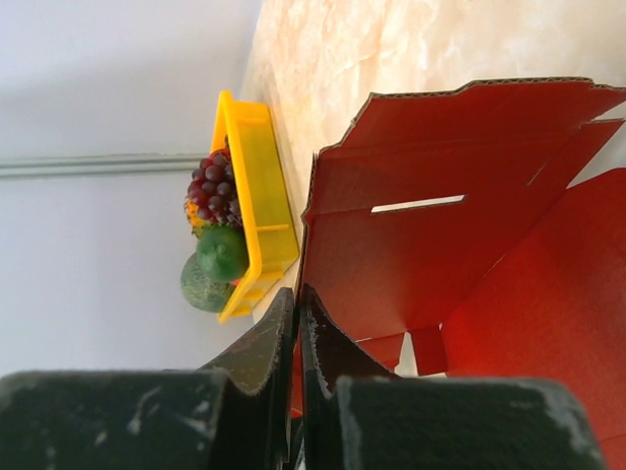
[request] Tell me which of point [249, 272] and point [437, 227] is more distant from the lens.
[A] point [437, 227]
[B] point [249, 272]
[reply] B
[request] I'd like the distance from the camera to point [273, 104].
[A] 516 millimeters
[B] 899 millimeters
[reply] A
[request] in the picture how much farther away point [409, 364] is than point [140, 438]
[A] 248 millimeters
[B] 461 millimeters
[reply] A
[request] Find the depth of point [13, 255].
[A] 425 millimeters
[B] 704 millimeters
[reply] B
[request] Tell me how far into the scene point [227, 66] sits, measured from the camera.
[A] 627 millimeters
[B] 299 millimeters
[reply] A
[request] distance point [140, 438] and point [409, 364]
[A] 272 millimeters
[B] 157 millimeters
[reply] A
